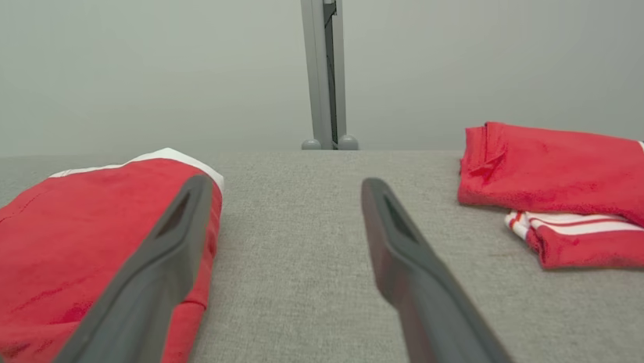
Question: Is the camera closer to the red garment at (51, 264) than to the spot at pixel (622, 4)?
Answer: Yes

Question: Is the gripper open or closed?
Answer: The gripper is open.

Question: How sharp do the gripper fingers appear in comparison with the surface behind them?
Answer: The gripper fingers appear blurred, whereas the surface behind them is in sharper focus.

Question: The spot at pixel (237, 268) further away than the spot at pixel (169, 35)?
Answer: No

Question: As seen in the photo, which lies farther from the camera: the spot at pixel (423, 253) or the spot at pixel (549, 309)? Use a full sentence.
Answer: Of the spot at pixel (423, 253) and the spot at pixel (549, 309), the camera is farther from the spot at pixel (549, 309).

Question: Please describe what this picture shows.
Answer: The picture shows folded red fabric items, some with white trim or stripes, resting on a grey textured surface on either side of two dark gripper fingers, with a pale wall or panel and a grey vertical post behind them.

